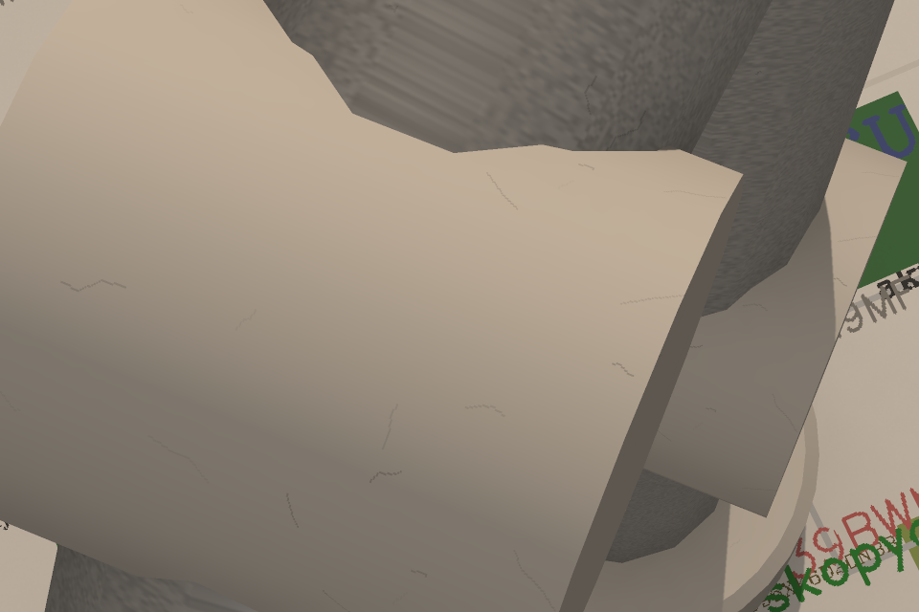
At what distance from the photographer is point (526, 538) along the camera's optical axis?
43.3 cm

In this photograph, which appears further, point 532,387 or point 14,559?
point 14,559

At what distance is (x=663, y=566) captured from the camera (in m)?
0.88

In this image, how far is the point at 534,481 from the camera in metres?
0.43

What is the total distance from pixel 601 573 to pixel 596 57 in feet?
1.45

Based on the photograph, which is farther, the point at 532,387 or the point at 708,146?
the point at 708,146

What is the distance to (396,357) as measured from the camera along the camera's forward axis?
0.43 m

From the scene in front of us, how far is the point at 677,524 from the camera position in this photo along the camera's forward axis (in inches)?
33.71

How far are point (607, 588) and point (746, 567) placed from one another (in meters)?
0.04

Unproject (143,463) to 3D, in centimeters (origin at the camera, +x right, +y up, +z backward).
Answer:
(-4.1, -2.1, -44.4)

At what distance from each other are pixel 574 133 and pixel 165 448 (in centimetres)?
6.8

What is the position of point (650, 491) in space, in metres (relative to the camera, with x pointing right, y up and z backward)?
(0.046, -0.044, -0.810)

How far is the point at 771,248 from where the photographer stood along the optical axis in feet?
2.25

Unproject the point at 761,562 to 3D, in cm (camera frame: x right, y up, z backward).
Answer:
(7.8, -6.7, -88.2)

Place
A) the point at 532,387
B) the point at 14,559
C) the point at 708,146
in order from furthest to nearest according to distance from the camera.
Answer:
the point at 14,559 > the point at 708,146 > the point at 532,387

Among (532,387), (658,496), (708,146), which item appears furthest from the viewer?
(658,496)

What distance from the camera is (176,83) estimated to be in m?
0.45

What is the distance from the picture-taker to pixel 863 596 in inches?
36.01

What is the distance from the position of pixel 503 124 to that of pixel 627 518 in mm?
396

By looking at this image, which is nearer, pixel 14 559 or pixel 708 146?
pixel 708 146

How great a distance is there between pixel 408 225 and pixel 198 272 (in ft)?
0.09

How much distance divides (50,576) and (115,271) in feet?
1.60

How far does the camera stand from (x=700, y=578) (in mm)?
880
